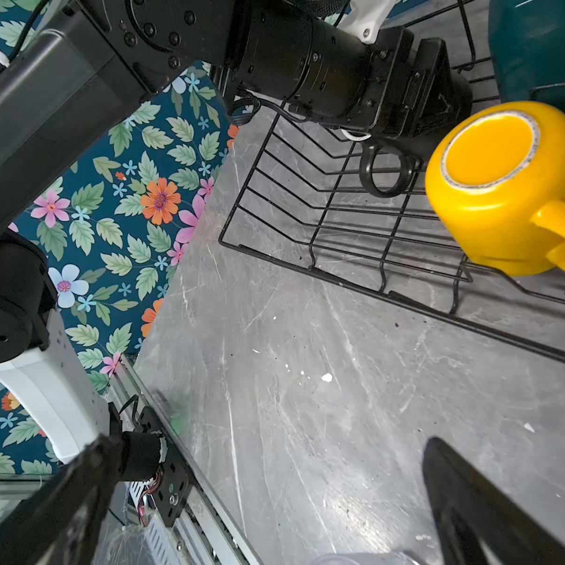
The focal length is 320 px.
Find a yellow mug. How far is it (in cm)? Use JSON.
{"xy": [505, 173], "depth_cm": 18.3}
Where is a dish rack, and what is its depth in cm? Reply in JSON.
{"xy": [305, 220], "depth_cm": 47.9}
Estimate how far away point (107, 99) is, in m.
0.19
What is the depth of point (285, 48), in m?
0.21
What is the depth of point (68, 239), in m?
0.67
